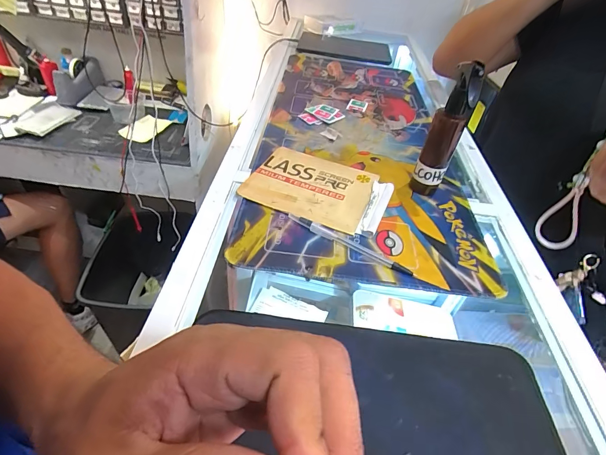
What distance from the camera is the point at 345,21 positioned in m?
1.091

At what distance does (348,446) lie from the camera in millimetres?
118

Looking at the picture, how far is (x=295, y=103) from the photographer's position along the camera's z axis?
2.147ft

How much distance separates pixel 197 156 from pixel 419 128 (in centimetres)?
60.8

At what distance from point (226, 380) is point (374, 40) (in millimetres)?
1163

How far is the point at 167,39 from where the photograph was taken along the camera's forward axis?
3.674 feet

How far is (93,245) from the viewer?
64.17 inches

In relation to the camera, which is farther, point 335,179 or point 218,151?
point 218,151

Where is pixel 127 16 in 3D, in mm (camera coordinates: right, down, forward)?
(-524, -629, 1051)

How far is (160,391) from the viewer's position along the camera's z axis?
12.4 centimetres

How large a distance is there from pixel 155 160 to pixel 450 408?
92.1 cm

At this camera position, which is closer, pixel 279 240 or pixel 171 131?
pixel 279 240

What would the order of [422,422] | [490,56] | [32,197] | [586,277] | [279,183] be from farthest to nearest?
[32,197], [490,56], [586,277], [279,183], [422,422]

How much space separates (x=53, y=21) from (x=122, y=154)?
64.1 centimetres

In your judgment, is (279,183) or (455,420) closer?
(455,420)

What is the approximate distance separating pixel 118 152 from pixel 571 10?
105.1 cm

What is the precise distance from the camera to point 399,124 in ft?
2.103

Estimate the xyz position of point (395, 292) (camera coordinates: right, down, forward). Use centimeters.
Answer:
(16.3, 11.5, 62.2)

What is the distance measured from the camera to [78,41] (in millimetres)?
1199

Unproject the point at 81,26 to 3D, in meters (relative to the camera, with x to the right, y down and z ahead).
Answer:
(-0.733, -0.664, 1.164)

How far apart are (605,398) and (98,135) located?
1210 mm

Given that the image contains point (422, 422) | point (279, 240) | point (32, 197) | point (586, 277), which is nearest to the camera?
point (422, 422)

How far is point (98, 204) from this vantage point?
5.005 feet
